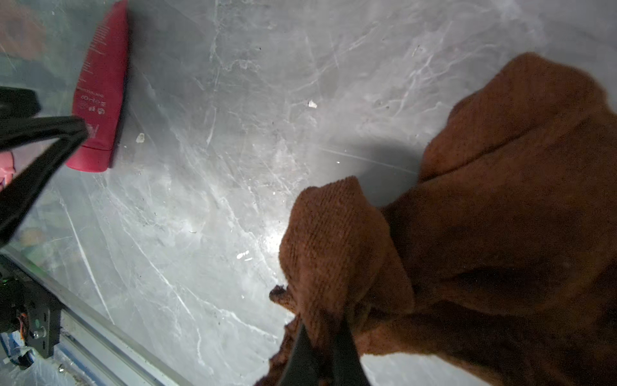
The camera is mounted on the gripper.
The surface at [377, 115] appears at a camera distance of 12.3cm.
The depth of the surface at [68, 275] exceeds that of the surface at [524, 52] by 17.2cm.
From where the picture was taken, the surface at [429, 163] is about 10.8cm away.
In the real scene, the surface at [106, 131] and the surface at [524, 52] are separated by 30.8cm, point to point.
The estimated depth of the surface at [358, 39] from the camera is 12.5cm.
The distance between the lens and the surface at [65, 315] is 27.1cm.
The camera sees the surface at [106, 131] at a depth of 20.1cm.
The vector from the surface at [65, 315] to the surface at [377, 115] has a length of 42.2cm.
